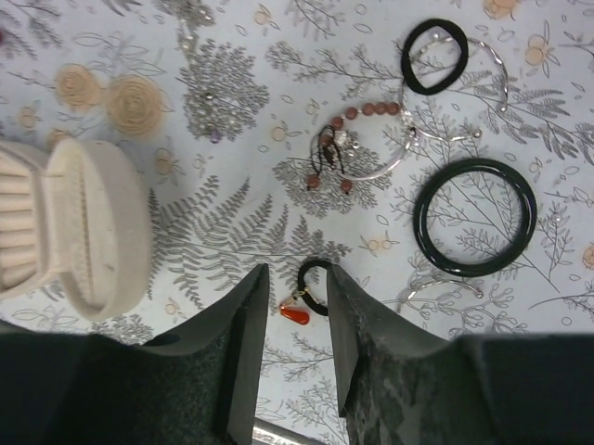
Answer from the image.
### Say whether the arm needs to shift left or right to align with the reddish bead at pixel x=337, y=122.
right

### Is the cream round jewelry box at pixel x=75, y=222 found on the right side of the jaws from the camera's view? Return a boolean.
False

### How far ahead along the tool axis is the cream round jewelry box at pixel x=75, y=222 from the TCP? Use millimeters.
57

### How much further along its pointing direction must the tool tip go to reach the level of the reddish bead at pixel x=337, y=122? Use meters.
0.115

